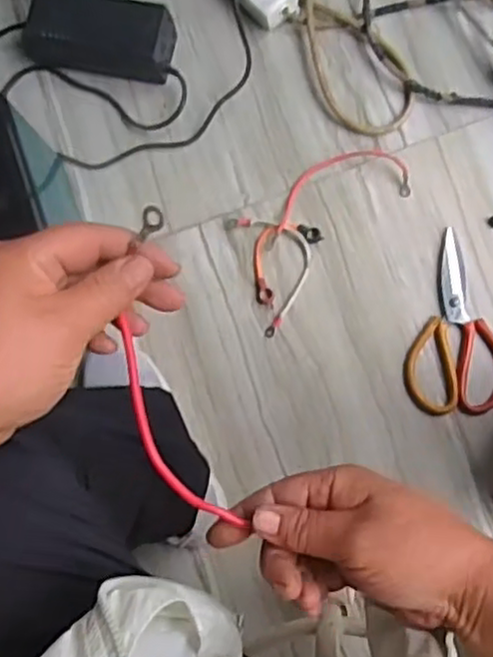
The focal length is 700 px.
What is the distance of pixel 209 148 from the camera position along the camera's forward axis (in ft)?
2.827

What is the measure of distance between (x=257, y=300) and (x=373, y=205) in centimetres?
17.4

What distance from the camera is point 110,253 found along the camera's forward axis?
0.335 m

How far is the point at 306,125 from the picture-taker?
2.780 feet

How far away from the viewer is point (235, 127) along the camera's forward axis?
0.861 meters

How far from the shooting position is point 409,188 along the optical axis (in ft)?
2.667

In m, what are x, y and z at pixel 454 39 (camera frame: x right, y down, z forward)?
(0.248, -0.341, 0.842)

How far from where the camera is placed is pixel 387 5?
2.827 ft

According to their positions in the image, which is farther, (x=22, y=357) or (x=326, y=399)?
(x=326, y=399)

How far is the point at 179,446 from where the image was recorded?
0.697 metres

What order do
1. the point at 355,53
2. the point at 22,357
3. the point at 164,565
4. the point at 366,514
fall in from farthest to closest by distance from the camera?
the point at 355,53 → the point at 164,565 → the point at 366,514 → the point at 22,357

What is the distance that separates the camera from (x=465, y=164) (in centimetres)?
81.3

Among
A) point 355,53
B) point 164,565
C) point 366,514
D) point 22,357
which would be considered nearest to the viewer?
point 22,357

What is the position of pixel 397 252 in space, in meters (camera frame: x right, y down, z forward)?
(0.174, -0.087, 0.801)

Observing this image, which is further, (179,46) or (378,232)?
(179,46)

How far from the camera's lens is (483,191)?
80.6 centimetres

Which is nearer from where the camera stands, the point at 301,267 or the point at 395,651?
the point at 395,651

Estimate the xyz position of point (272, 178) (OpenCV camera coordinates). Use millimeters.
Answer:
(32, -177, 839)

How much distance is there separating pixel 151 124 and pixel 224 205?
142mm

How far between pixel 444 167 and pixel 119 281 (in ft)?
1.929

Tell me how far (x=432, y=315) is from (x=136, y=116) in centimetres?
43.5

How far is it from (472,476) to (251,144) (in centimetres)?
46.4

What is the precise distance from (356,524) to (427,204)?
1.801 feet
